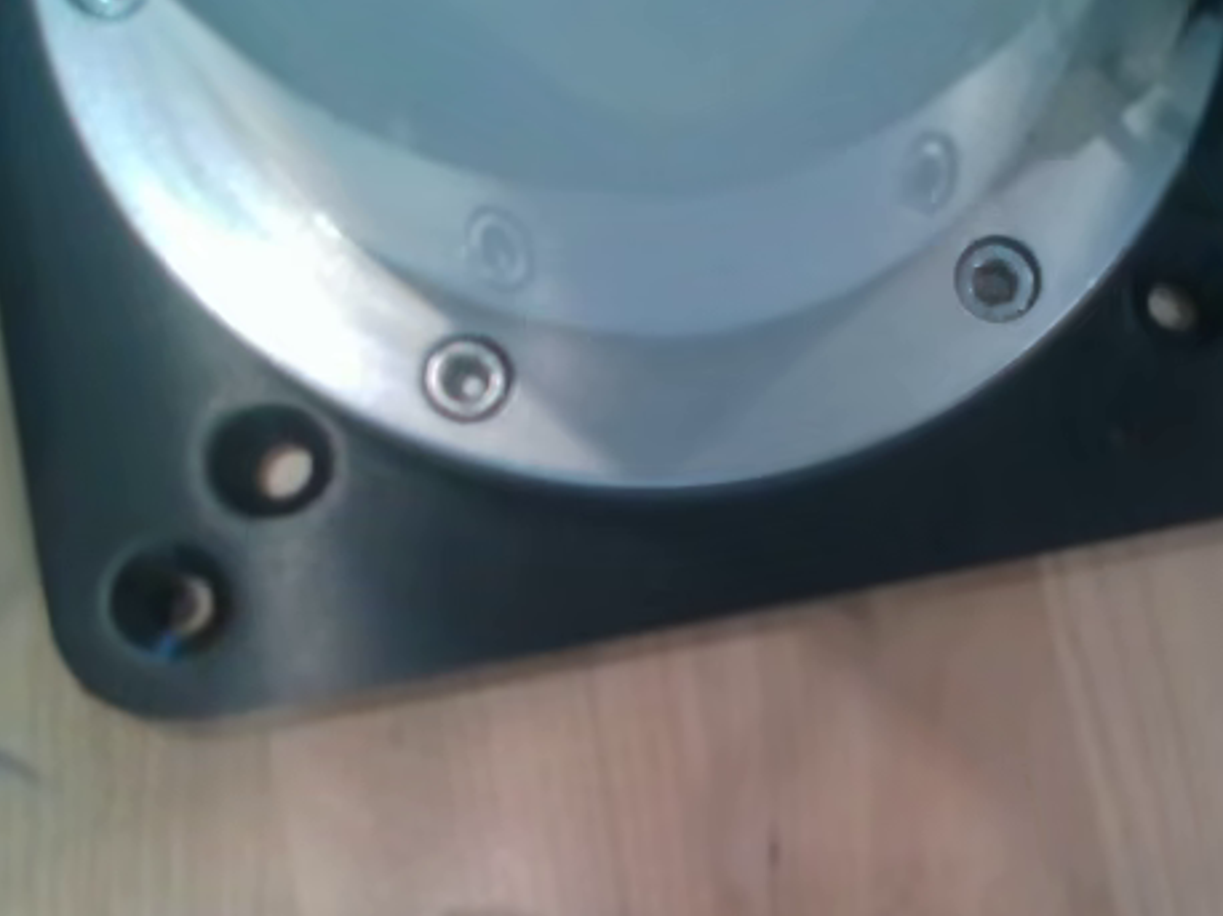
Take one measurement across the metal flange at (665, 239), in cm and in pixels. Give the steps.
Actual size ≈ 9.5 cm
Opposite edges: (142, 239), (1130, 239)
Size in the image = 1130 − 142 = 988 px
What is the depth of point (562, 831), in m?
0.172
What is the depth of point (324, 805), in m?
0.171
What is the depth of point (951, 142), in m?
0.104
